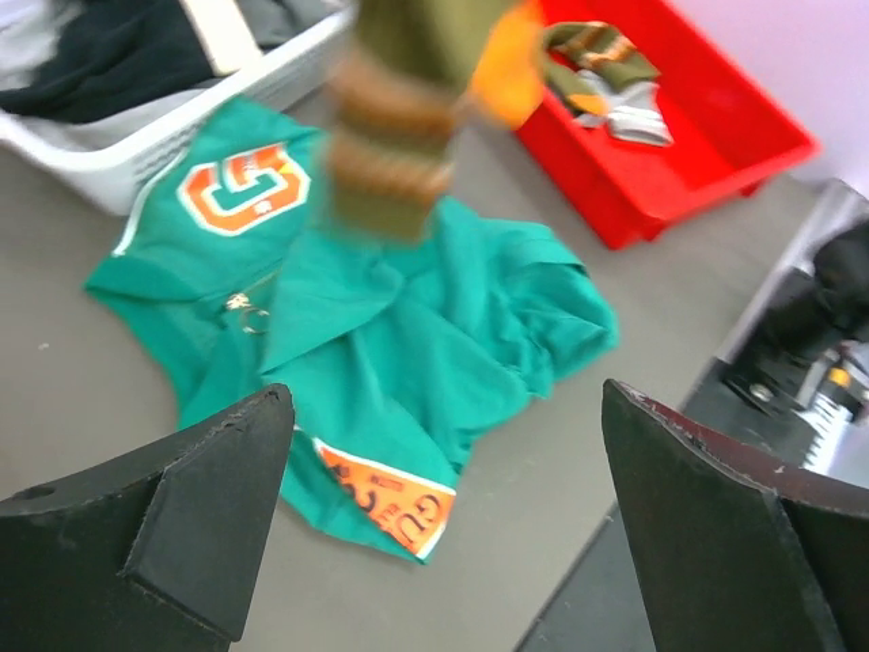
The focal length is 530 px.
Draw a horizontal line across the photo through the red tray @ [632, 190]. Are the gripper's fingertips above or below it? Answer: The gripper's fingertips appear below the red tray @ [632, 190] in the photo.
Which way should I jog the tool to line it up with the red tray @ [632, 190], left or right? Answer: For the red tray, it's right.
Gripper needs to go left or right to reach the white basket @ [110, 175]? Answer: Looks like left.
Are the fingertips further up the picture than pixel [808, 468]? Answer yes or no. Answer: Yes.
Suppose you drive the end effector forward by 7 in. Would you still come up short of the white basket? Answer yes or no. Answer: Yes.
